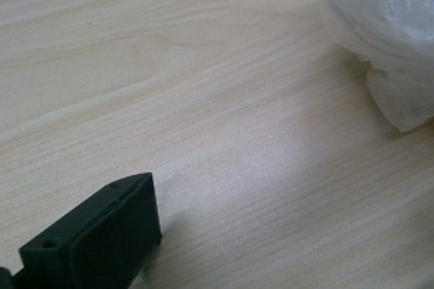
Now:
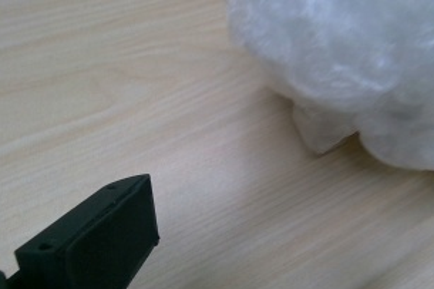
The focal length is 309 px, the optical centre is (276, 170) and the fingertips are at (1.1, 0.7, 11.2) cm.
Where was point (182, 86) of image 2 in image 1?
[232, 53]
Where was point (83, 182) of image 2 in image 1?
[119, 160]
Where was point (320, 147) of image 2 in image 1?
[406, 122]
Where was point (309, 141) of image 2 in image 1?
[390, 115]
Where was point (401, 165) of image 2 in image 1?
out of view
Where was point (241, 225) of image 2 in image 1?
[302, 218]
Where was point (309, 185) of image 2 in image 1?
[387, 172]
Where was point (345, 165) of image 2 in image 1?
out of view
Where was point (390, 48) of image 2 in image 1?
out of view
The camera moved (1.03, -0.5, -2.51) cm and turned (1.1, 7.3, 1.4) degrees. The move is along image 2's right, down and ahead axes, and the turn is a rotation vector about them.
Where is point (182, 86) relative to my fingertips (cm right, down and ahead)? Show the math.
In image 1: (232, 53)
Lens distortion: small
Corrected for the turn = (232, 53) rotated by (-1.1, -7.3, -1.4) degrees = (188, 58)
Shift in y = 58 − 86 = -28 px
Pixels from centre = 58 − 170 = -112 px
Depth = (focal length × move down − pixels from centre × move ahead) ÷ shift = (309 × (-0.5) − (-112) × (-2.51)) ÷ (-28) = (-154.5 − 281.12) ÷ (-28) = -435.62 ÷ (-28) = 15.6 cm
Right of the camera = (x − centre x) × depth ÷ focal length = (182 − 276) × 15.6 ÷ 309 = -4.7 cm
Down from the camera = (y − centre y) × depth ÷ focal length = (86 − 170) × 15.6 ÷ 309 = -4.2 cm
Offset = (right, down, depth) − fingertips = (-4.7, -4.2, 15.6) − (1.1, 0.7, 11.2) = (-5.8, -4.9, 4.4) cm
Would closing now pinch that exact spot? no
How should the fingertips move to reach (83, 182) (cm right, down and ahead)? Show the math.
In image 1: (119, 160)
Lens distortion: small
Corrected for the turn = (119, 160) rotated by (-1.1, -7.3, -1.4) degrees = (66, 170)
Shift in x = 66 − 83 = -17 px
Pixels from centre = 66 − 276 = -210 px
Depth = (focal length × move right − pixels from centre × move ahead) ÷ shift = (309 × 1.03 − (-210) × (-2.51)) ÷ (-17) = (318.27 − 527.1) ÷ (-17) = -208.83 ÷ (-17) = 12.3 cm
Right of the camera = (x − centre x) × depth ÷ focal length = (83 − 276) × 12.3 ÷ 309 = -7.7 cm
Down from the camera = (y − centre y) × depth ÷ focal length = (182 − 170) × 12.3 ÷ 309 = 0.5 cm
Offset = (right, down, depth) − fingertips = (-7.7, 0.5, 12.3) − (1.1, 0.7, 11.2) = (-8.8, -0.2, 1.1) cm
Would closing now pinch that exact spot? no
